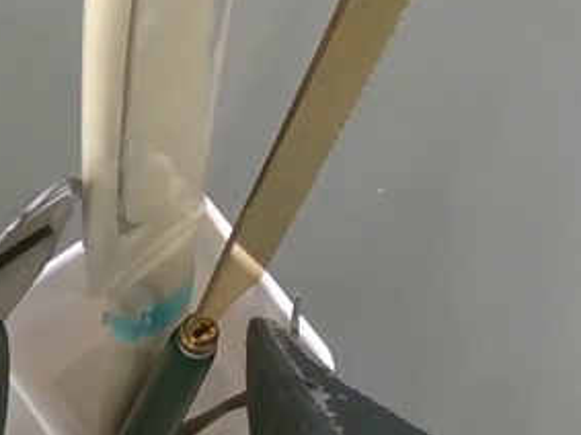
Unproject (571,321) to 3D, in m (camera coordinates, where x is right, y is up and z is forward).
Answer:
(0.090, -0.034, 0.279)

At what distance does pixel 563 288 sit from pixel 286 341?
17.3 centimetres

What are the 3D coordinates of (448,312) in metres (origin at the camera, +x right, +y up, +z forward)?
(0.050, -0.031, 0.273)

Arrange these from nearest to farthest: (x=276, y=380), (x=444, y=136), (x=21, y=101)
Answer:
(x=276, y=380)
(x=21, y=101)
(x=444, y=136)

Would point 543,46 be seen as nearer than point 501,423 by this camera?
No

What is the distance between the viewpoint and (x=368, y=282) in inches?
10.64

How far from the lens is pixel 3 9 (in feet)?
0.891

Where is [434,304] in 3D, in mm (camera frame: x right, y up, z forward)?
(45, -28, 272)

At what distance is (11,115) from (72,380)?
5.66 inches

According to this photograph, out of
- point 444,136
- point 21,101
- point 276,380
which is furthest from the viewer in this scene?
point 444,136

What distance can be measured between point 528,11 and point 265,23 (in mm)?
95

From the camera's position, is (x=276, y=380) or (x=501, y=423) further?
(x=501, y=423)

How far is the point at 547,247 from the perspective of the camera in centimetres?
28.5

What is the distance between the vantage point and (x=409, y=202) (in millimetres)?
280

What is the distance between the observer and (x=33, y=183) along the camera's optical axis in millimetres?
258

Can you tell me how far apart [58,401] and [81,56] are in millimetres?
159

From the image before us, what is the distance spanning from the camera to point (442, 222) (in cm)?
28.0

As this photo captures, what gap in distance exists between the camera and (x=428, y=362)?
26.7cm

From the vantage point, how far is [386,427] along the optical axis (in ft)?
0.322

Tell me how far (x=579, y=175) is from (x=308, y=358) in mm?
195

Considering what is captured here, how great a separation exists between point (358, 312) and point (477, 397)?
1.78 inches

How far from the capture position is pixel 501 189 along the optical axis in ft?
0.941
